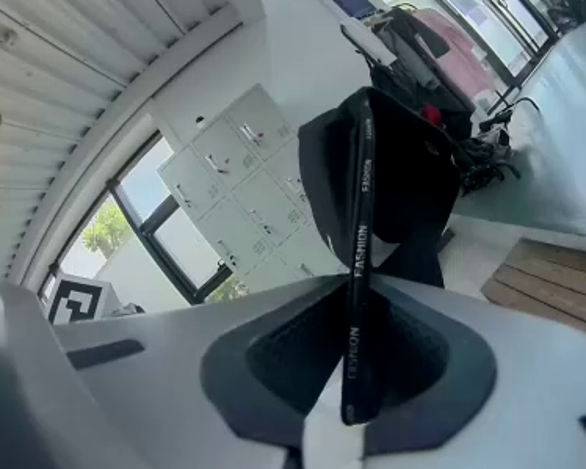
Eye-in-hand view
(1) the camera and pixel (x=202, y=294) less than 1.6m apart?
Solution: No
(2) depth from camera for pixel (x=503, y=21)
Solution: 1.45m
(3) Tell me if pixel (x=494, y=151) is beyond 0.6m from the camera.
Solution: Yes
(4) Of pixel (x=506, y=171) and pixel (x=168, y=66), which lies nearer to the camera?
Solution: Pixel (x=506, y=171)
